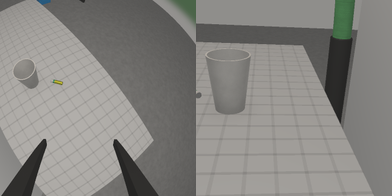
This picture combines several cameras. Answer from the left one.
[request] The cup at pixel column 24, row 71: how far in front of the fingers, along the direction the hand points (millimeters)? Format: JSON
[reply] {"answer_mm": 316}
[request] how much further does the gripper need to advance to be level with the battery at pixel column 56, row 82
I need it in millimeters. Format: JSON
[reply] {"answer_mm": 341}
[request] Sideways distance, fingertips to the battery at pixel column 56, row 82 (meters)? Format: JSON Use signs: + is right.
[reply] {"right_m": -0.094}
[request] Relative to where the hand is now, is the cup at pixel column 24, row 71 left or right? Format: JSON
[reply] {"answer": "left"}
